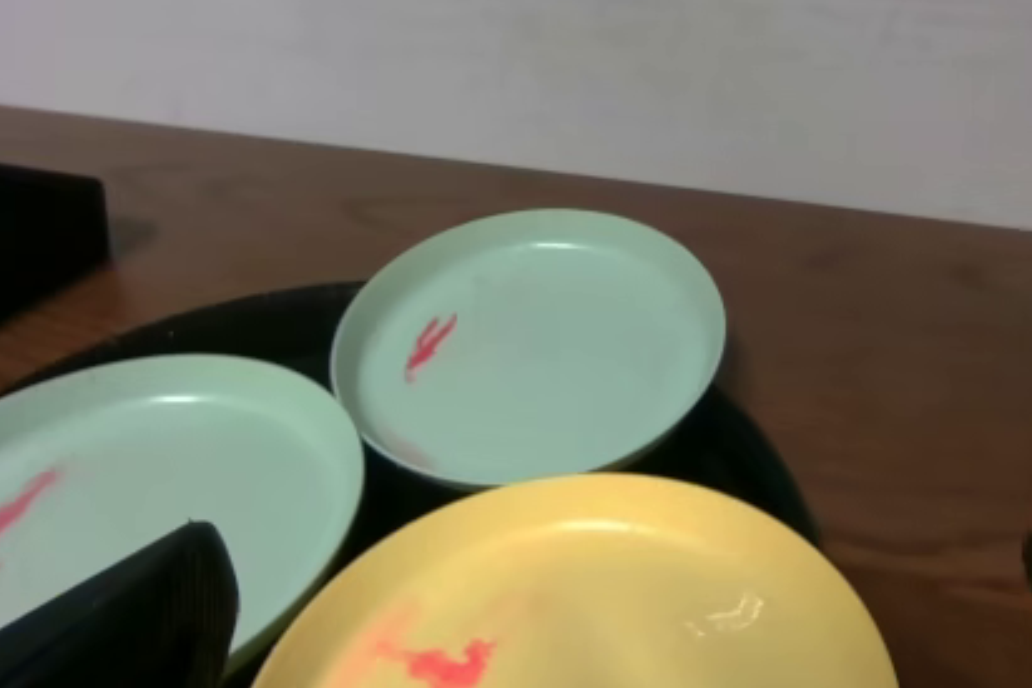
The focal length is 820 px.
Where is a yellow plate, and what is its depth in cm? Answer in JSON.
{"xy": [593, 603], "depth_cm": 27.3}
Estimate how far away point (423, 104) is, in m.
0.638
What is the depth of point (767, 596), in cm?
27.0
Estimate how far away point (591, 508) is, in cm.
29.7
